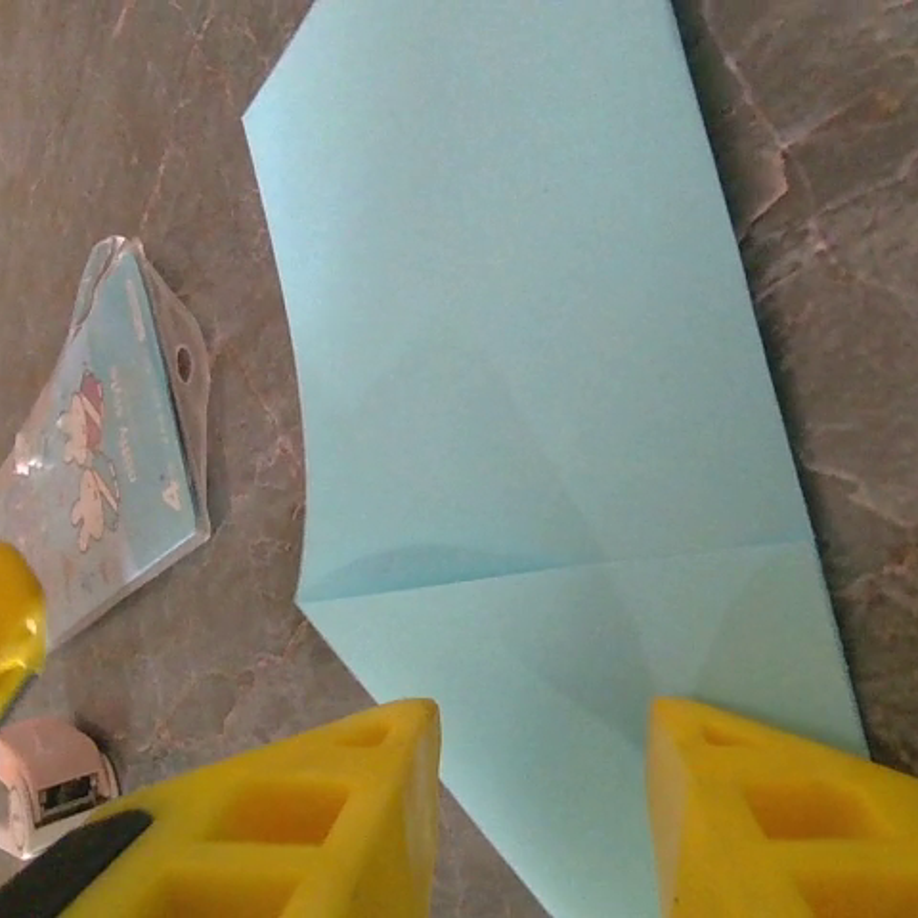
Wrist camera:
the paper at x=559, y=534 depth from viewpoint (centimeters):
10
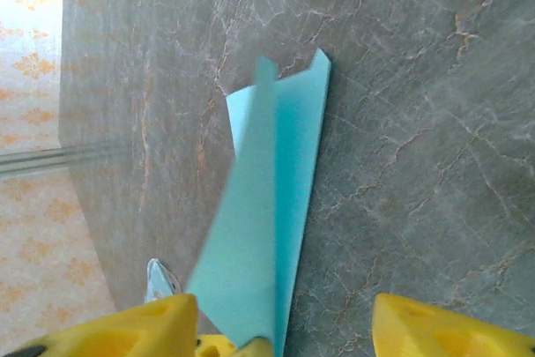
the paper at x=296, y=117 depth from viewpoint (centimeters):
17
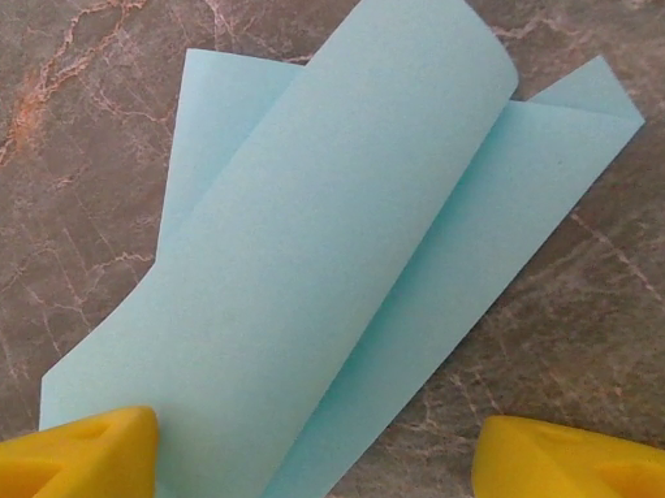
the paper at x=314, y=173 depth from viewpoint (centimeters):
9
